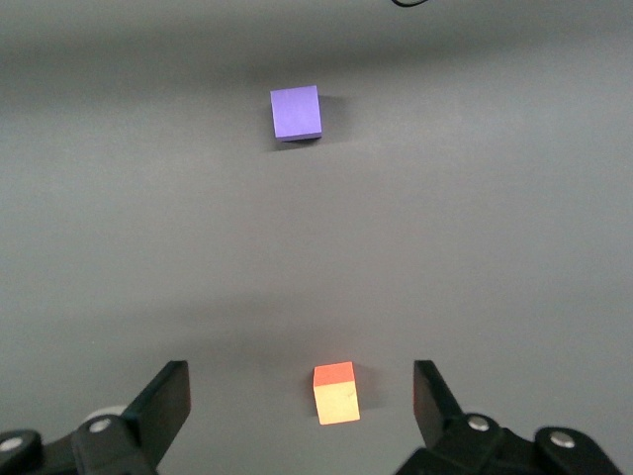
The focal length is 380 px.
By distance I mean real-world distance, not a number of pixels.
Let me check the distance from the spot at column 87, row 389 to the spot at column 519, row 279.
approximately 720 millimeters
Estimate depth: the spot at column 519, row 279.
approximately 585 millimeters
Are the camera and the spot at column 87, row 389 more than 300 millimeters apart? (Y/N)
Y
